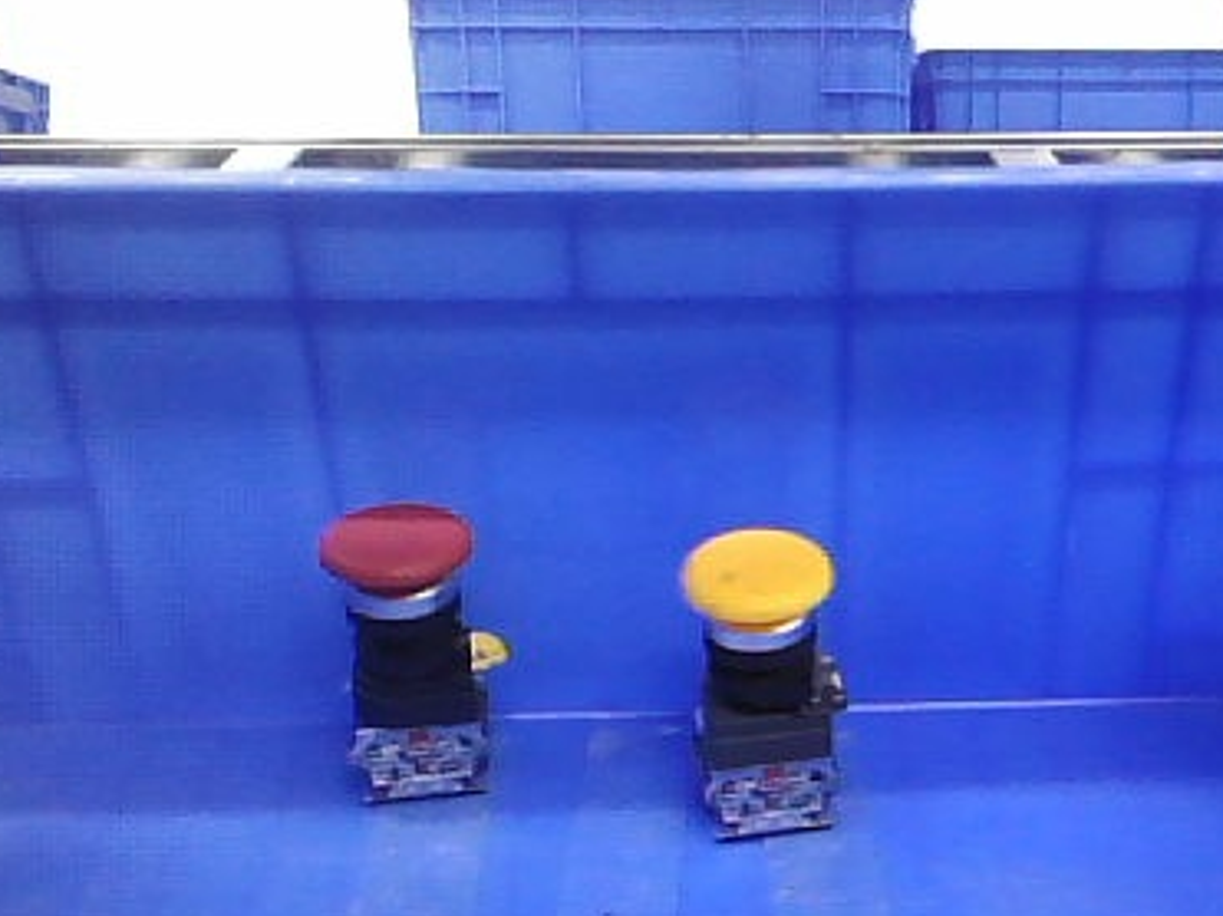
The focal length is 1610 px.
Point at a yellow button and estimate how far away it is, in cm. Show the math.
Pixel: (749, 578)
Edge pixels: (684, 578), (832, 578)
Size in pixels = 832 - 684 = 148 px
Physical size ≈ 3.6 cm
Distance from the camera = focal length * physical size / size in pixels = 1610 * 3.6 / 148 = 39.2 cm
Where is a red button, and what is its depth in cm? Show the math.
Pixel: (393, 551)
Edge pixels: (321, 550), (469, 550)
Size in pixels = 469 - 321 = 148 px
Physical size ≈ 3.6 cm
Distance from the camera = focal length * physical size / size in pixels = 1610 * 3.6 / 148 = 39.2 cm
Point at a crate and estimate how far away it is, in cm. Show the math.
Pixel: (509, 57)
Edge pixels: (417, 60), (911, 60)
Size in pixels = 911 - 417 = 494 px
Physical size ≈ 36.6 cm
Distance from the camera = focal length * physical size / size in pixels = 1610 * 36.6 / 494 = 119.3 cm
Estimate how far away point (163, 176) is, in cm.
39.1
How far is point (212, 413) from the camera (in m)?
0.418
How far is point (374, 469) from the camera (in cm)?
42.8
